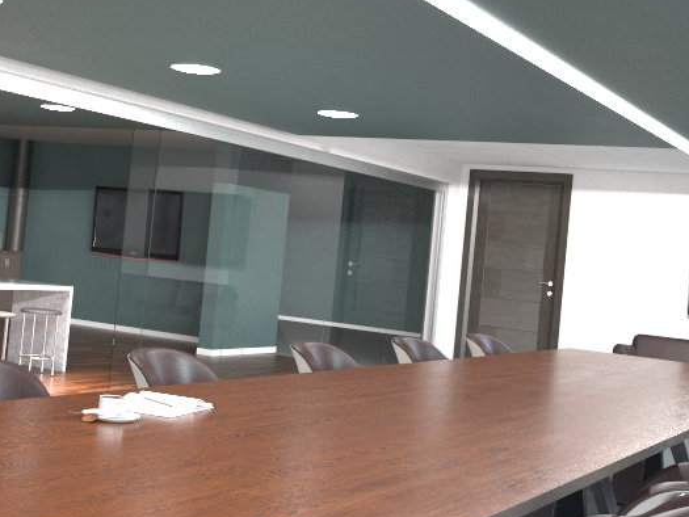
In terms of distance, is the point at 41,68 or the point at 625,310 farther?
the point at 625,310

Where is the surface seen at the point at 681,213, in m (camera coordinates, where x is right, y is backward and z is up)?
(3.06, -10.98, 0.42)

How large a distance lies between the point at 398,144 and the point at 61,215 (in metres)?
5.51

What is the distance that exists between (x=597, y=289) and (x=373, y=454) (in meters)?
8.80

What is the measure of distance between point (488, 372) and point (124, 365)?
9.30 ft

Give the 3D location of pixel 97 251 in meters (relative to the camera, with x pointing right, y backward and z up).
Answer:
(-2.98, -13.86, 0.08)

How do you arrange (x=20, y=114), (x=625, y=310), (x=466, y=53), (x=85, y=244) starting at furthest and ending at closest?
(x=85, y=244) → (x=625, y=310) → (x=20, y=114) → (x=466, y=53)

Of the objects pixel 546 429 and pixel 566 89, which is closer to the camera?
pixel 546 429

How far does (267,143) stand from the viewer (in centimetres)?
859

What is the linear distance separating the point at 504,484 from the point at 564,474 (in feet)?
0.92

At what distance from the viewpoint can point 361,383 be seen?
430cm

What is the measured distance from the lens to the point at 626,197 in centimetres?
1121

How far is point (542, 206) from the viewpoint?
1160cm

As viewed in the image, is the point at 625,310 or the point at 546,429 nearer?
the point at 546,429

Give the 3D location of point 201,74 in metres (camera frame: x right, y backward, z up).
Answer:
(-0.74, -5.97, 0.96)

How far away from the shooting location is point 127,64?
5850 millimetres

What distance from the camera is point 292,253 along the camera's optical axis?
9.12 meters

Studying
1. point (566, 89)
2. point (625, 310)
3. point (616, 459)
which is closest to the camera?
point (616, 459)

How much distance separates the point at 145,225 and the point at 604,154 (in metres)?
4.24

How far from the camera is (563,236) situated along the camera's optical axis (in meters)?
11.4

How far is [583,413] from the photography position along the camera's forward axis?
410cm

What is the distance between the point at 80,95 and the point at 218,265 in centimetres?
194

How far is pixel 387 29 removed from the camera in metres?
4.40
